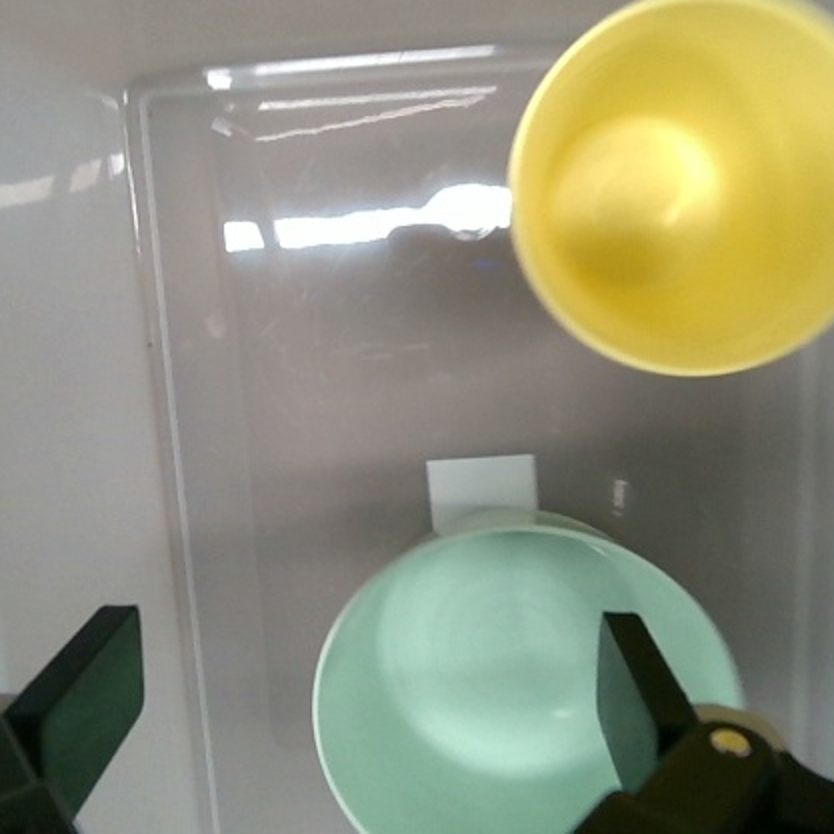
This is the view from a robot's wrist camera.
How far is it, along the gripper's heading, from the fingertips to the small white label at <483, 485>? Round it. 10 centimetres
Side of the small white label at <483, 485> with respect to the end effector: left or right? right
